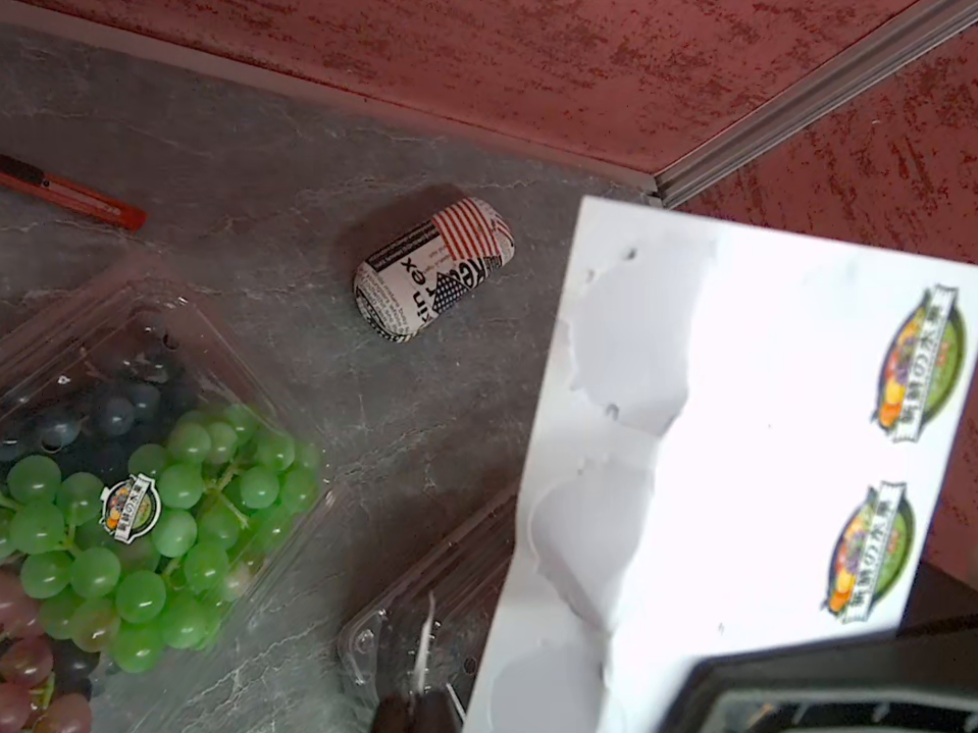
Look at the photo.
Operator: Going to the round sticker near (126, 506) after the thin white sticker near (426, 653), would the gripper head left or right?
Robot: left
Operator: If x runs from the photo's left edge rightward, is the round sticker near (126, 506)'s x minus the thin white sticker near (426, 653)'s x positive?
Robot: no
